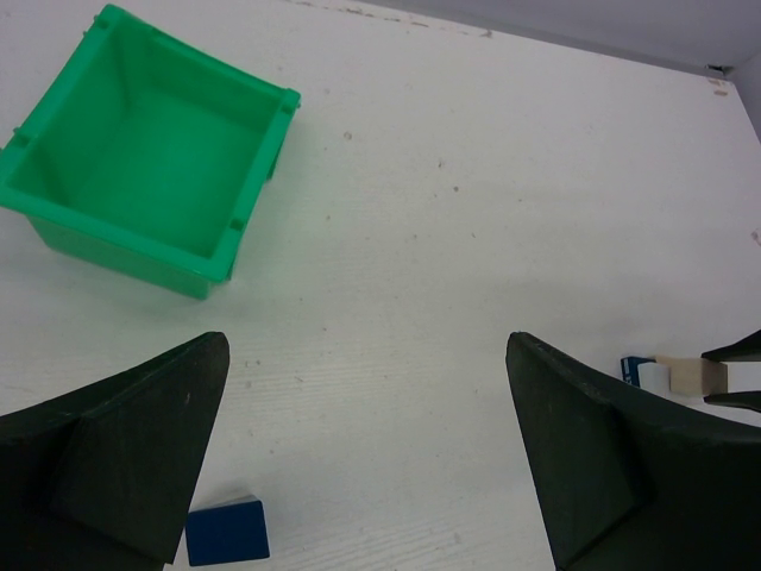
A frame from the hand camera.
> The arm must reach the tan block near (696, 377), starting from the blue block near (226, 534); which direction across the image is that, right or left?
Right
> If someone meant to list the blue block near (226, 534) and the tan block near (696, 377) from right to left but mistakenly went left to right, which would they name first, the blue block near (226, 534) or the tan block near (696, 377)?
The blue block
> First claim: the blue block near (226, 534) is not nearer the camera than the tan block near (696, 377). Second claim: the tan block near (696, 377) is not nearer the camera than the blue block near (226, 534). Which is accurate, the first claim or the second claim?
The second claim
